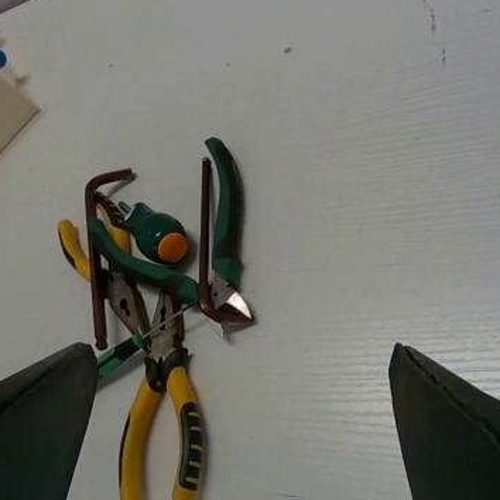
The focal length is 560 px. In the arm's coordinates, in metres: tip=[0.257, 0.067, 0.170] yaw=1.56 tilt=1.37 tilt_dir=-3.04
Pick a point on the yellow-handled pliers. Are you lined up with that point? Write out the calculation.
Yellow-handled pliers: at (167, 353)
Spot straight below the gripper: (406, 451)
Error right in the image ≈ -0.145 m
Error up in the image ≈ 0.071 m
Image right, in the arm's axes = (cos(yaw), sin(yaw)) = (cos(1.56), sin(1.56)) = (0.011, 1.000)
Image up, in the arm's axes = (-sin(yaw), cos(yaw)) = (-1.000, 0.011)
Move = error right × image right + error up × image up = -0.145 × (0.011, 1.000) + 0.071 × (-1.000, 0.011) = (-0.073, -0.144) m
Target = tip + move = (0.257, 0.067) + (-0.073, -0.144) = (0.184, -0.077) m
Distance to move = √((-0.073)² + (-0.144)²) = 0.161 m
Lined up (within 0.02 m)? 0.161 ≥ 0.02, so no
